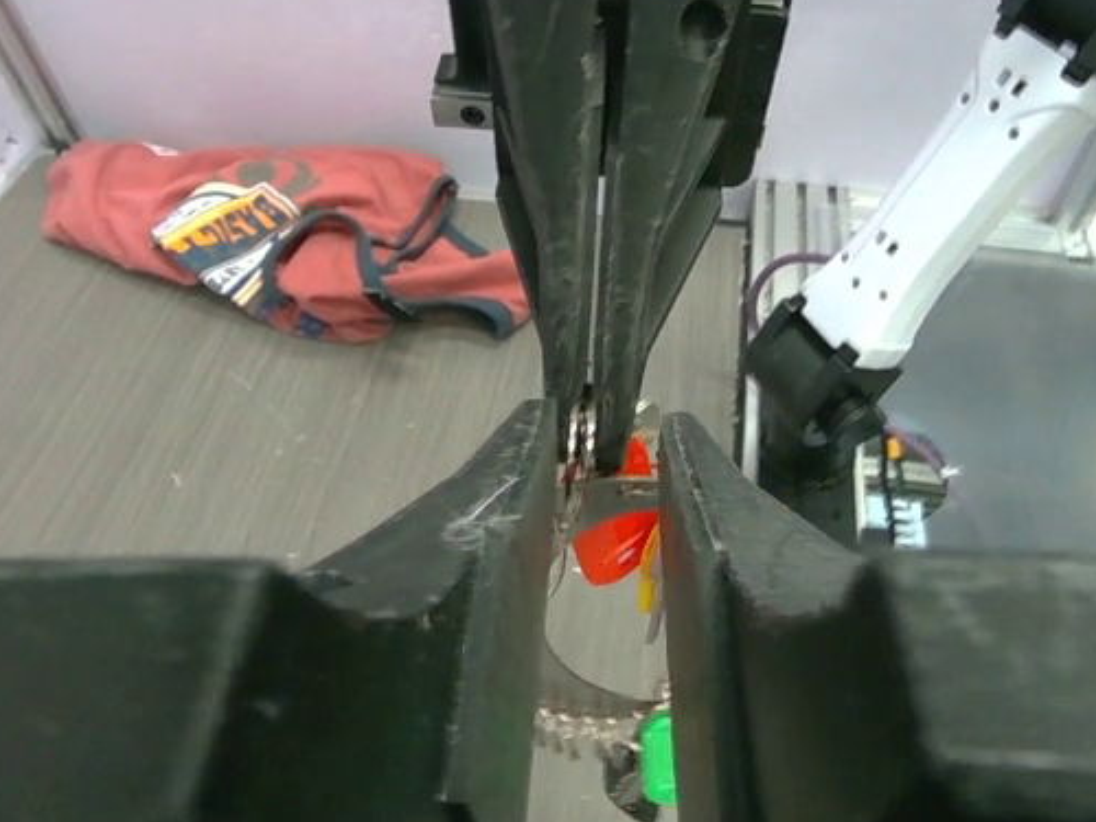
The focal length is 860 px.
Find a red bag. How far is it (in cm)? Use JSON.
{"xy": [336, 244], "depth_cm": 68.8}
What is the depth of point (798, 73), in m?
0.749
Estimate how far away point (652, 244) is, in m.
0.151
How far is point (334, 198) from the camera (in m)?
0.760
